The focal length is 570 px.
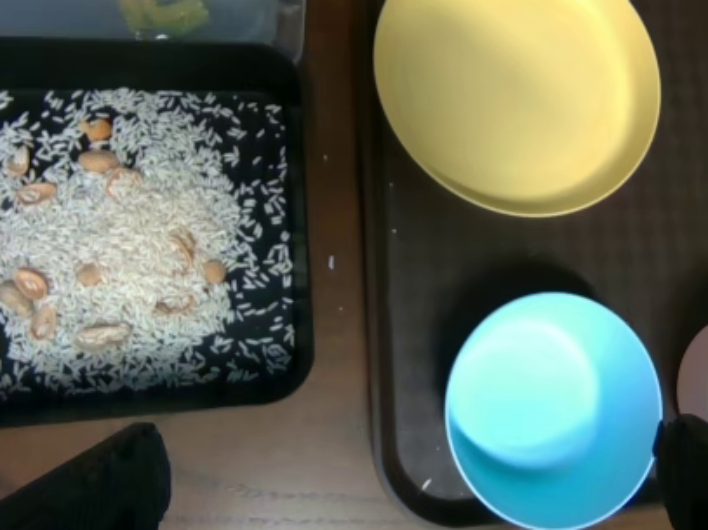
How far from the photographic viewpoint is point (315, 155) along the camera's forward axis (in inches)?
13.12

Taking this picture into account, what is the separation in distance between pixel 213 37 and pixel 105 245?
125mm

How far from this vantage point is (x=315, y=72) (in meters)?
0.340

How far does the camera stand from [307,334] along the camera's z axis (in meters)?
0.316

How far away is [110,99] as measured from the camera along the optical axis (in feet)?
1.065

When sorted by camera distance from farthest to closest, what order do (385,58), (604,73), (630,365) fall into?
(604,73)
(385,58)
(630,365)

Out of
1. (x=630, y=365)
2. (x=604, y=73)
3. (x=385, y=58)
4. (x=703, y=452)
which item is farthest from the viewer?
(x=604, y=73)

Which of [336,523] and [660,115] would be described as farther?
[660,115]

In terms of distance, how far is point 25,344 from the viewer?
30.5 cm

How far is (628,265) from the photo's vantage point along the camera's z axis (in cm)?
34.3

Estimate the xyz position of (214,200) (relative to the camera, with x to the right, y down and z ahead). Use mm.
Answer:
(-76, -36, 323)

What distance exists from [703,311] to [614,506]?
0.148 metres

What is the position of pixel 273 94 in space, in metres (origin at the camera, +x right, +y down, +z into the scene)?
(-0.045, -0.099, 0.330)

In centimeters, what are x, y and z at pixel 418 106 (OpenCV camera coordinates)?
(4.0, -9.6, 33.9)

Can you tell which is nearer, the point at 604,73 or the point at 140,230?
the point at 140,230

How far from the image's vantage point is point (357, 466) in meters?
0.314

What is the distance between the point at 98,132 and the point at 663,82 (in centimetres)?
35.7

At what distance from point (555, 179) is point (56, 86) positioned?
0.292 m

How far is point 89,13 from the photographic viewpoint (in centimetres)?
28.0

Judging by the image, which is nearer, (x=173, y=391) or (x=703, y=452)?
(x=703, y=452)

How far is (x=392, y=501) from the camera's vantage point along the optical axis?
1.006ft

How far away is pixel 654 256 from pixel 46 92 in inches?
14.68

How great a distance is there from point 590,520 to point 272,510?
0.540 ft
